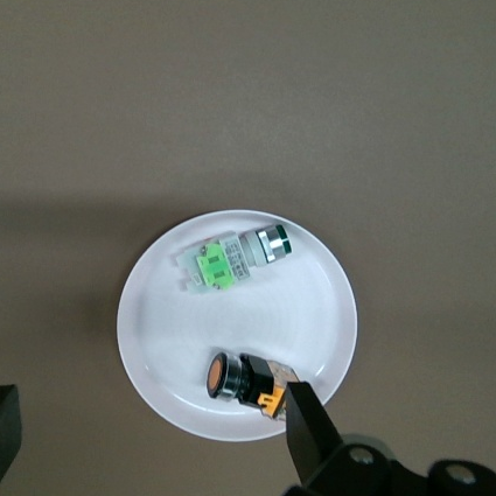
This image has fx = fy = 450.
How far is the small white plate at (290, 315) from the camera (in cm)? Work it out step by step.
Actual size ≈ 18.5 cm
Edge pixels: (118, 325), (356, 325)
Apparent size = 356 - 118 = 238 px
Depth = focal length * actual size / apparent size = 450 * 18.5 / 238 = 35.0 cm
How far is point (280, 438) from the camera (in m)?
0.376
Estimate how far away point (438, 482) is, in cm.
9.4
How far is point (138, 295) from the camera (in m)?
0.356
